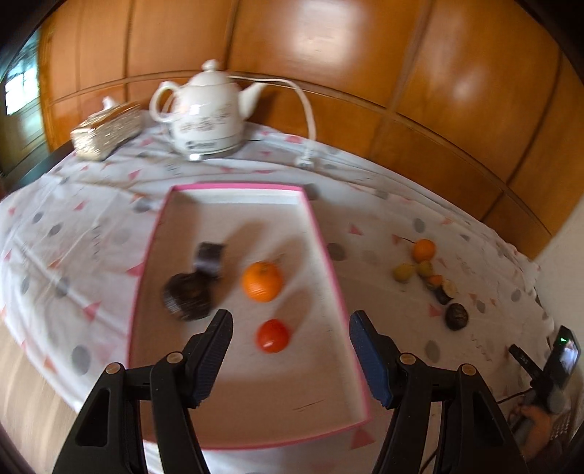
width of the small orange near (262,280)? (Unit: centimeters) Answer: 3.7 centimeters
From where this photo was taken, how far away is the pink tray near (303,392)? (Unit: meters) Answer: 0.164 meters
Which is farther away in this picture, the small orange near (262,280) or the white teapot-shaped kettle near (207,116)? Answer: the white teapot-shaped kettle
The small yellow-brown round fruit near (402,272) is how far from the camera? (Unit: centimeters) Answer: 27.1 centimeters
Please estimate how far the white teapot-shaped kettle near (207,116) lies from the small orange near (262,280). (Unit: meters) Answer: 0.309 meters
